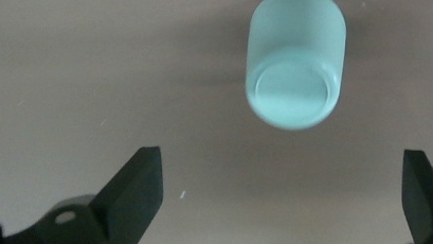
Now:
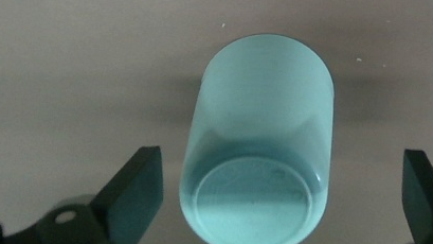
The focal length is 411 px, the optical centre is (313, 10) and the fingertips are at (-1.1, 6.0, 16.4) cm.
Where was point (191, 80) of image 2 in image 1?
[241, 23]
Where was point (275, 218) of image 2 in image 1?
[307, 102]
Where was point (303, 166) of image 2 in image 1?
[323, 68]
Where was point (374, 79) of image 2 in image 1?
[376, 20]
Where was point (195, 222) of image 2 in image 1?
[256, 103]
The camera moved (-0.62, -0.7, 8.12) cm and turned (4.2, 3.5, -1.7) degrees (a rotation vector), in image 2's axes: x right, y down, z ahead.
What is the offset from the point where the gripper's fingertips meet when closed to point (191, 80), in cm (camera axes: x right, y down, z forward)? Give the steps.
Same point in image 1: (241, 23)
Lens distortion: small
With the camera's turn undone = (241, 23) rotated by (-4.2, -3.5, 1.7) degrees = (214, 51)
Shift in y = 51 - 80 = -29 px
Pixels from centre = 51 - 10 = 41 px
Depth = (focal length × move down - pixels from centre × move ahead) / shift = (411 × (-0.7) - 41 × 8.12) / (-29) = (-287.7 - 332.92) / (-29) = -620.62 / (-29) = 21.4 cm
Right of the camera = (x - centre x) × depth / focal length = (191 - 313) × 21.4 / 411 = -6.4 cm
Down from the camera = (y - centre y) × depth / focal length = (80 - 10) × 21.4 / 411 = 3.6 cm
Offset = (right, down, depth) - fingertips = (-6.4, 3.6, 21.4) - (-1.1, 6.0, 16.4) = (-5.3, -2.4, 5.0) cm
Between the fingers? no
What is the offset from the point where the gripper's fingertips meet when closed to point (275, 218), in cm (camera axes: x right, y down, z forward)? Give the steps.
Same point in image 1: (307, 102)
Lens distortion: small
With the camera's turn undone = (307, 102) rotated by (-4.2, -3.5, 1.7) degrees = (278, 134)
Shift in y = 134 - 218 = -84 px
Pixels from centre = 134 - 10 = 124 px
Depth = (focal length × move down - pixels from centre × move ahead) / shift = (411 × (-0.7) - 124 × 8.12) / (-84) = (-287.7 - 1006.88) / (-84) = -1294.58 / (-84) = 15.4 cm
Right of the camera = (x - centre x) × depth / focal length = (275 - 313) × 15.4 / 411 = -1.4 cm
Down from the camera = (y - centre y) × depth / focal length = (218 - 10) × 15.4 / 411 = 7.8 cm
Offset = (right, down, depth) - fingertips = (-1.4, 7.8, 15.4) - (-1.1, 6.0, 16.4) = (-0.3, 1.8, -1.0) cm
Between the fingers? no
